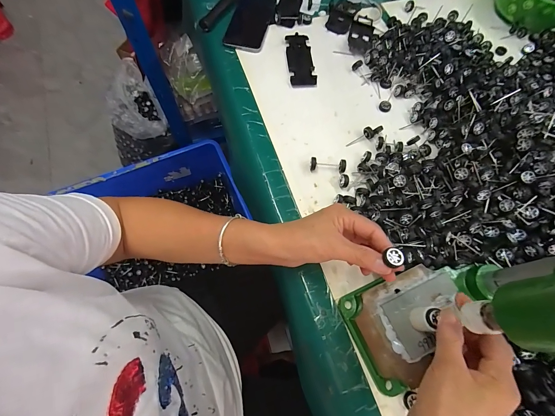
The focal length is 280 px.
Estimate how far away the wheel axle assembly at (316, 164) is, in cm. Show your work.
Endpoints: (310, 164), (346, 166)
Real size ≈ 5.6 cm
Size in the image = √((346 − 310)² + (166 − 164)²) = 36 px
Distance from the camera = focal length × real size / size in the image = 280 × 5.6 / 36 = 43.6 cm
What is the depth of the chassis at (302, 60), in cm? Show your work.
Endpoints: (295, 33), (304, 87)
Real size ≈ 10.3 cm
Size in the image = √((304 − 295)² + (87 − 33)²) = 55 px
Distance from the camera = focal length × real size / size in the image = 280 × 10.3 / 55 = 52.4 cm
